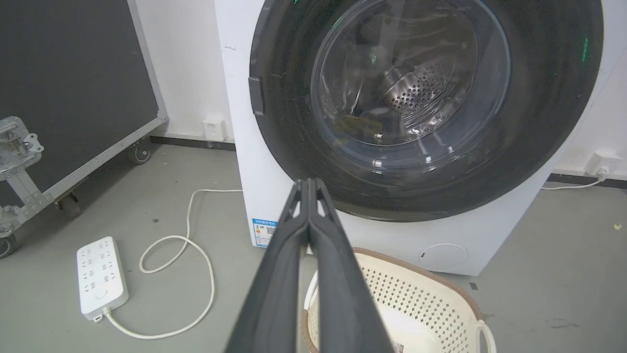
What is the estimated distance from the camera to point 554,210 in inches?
34.03

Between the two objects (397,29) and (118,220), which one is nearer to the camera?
(397,29)

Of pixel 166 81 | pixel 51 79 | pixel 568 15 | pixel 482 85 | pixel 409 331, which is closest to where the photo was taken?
pixel 568 15

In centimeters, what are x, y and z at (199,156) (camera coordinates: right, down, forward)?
(-54.6, -9.5, 114.2)

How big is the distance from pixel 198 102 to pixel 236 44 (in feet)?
2.649

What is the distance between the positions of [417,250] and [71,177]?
1.030 metres

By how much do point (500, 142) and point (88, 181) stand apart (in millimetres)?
1374

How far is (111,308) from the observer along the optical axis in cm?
55.4

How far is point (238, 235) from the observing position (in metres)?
0.750

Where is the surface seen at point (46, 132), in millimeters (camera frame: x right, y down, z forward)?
(-745, -122, 622)

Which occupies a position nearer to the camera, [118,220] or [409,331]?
[409,331]

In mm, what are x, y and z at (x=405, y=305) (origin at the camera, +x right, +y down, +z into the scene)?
(208, 292, 547)

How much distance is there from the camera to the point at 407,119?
447mm

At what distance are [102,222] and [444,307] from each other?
103.2cm

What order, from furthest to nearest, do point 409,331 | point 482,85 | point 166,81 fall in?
point 166,81
point 409,331
point 482,85

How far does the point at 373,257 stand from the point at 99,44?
3.460 ft

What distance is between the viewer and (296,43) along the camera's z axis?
1.175ft

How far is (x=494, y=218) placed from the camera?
50.1 centimetres

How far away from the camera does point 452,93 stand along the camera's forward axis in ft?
1.340

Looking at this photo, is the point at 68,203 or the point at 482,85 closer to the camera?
the point at 482,85

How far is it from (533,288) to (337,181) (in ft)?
2.078

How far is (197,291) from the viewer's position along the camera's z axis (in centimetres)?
60.4

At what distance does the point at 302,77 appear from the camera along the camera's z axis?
397 mm
